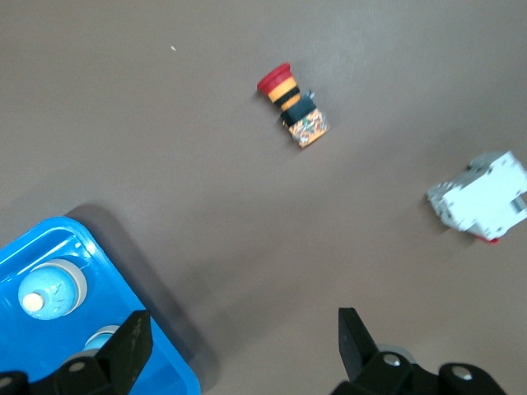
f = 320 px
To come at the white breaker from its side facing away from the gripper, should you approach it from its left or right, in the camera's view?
Right
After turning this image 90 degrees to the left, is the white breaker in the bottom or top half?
Top
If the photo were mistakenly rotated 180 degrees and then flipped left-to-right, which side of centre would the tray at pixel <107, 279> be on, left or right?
Left
